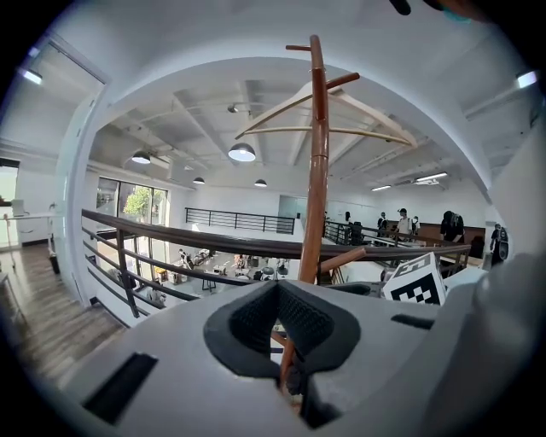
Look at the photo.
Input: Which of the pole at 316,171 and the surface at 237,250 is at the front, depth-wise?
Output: The pole at 316,171
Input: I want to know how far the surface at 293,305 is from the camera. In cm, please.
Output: ~8.2 cm
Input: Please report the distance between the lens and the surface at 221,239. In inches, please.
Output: ~23.9 in
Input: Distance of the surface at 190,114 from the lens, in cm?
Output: ~233.5 cm
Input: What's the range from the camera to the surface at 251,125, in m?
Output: ~0.310 m
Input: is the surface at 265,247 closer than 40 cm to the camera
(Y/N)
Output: N
